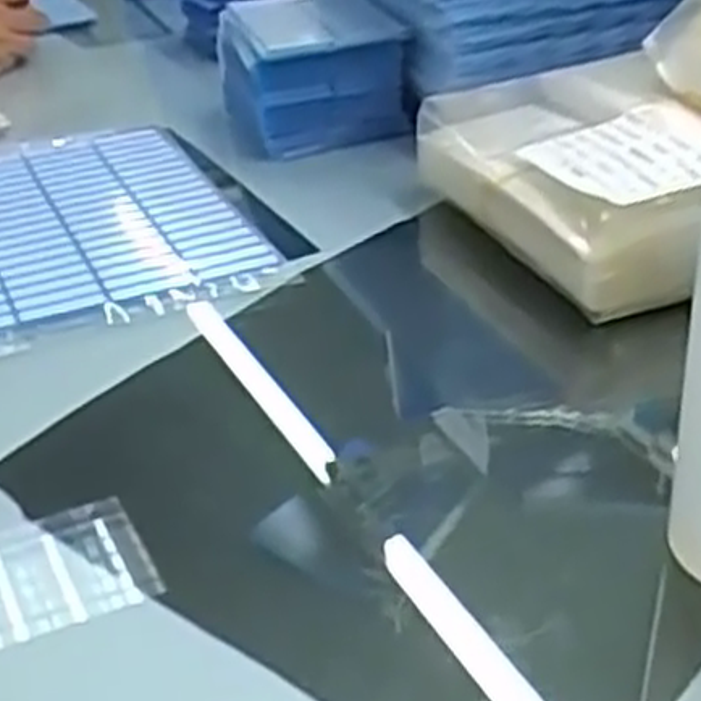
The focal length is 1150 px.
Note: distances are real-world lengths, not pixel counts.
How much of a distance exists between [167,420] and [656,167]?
129.7 cm

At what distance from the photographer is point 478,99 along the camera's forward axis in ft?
2.302

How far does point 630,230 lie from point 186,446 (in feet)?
4.540

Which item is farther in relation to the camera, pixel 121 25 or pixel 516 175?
pixel 121 25

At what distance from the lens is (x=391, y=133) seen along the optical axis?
30.61 inches

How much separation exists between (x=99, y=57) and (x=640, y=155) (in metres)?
0.616

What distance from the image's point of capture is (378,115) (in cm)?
77.3

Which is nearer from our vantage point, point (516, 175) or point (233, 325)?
point (516, 175)

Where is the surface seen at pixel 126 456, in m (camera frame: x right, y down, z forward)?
(-0.364, 0.172, 1.848)

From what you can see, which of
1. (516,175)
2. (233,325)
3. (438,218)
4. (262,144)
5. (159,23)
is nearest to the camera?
(516,175)

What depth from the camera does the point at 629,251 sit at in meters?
0.539

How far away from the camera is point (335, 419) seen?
5.687ft

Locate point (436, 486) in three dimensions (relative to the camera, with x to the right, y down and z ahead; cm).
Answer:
(13.3, 21.2, 177.1)

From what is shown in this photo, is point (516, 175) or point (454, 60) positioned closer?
point (516, 175)

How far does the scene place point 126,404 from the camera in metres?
1.768

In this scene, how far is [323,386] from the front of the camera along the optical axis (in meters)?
1.678

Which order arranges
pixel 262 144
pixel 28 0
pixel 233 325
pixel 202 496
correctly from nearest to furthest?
pixel 262 144 → pixel 28 0 → pixel 233 325 → pixel 202 496

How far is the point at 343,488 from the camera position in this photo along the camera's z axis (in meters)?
1.818

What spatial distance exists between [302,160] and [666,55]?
0.791 ft

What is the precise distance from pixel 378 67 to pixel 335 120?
4.4cm

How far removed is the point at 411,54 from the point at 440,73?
0.034 metres

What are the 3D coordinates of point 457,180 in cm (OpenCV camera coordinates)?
(6.0, -9.6, 66.3)

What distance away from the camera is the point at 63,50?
1.086 m
